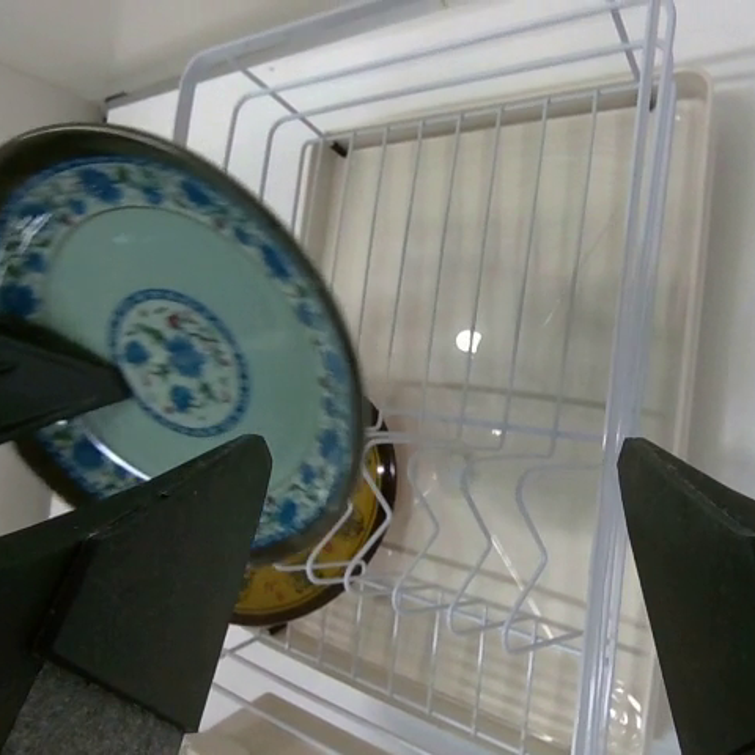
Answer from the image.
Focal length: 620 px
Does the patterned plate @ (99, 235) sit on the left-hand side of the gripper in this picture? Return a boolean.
true
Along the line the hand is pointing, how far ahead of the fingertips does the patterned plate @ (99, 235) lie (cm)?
around 7.4 cm
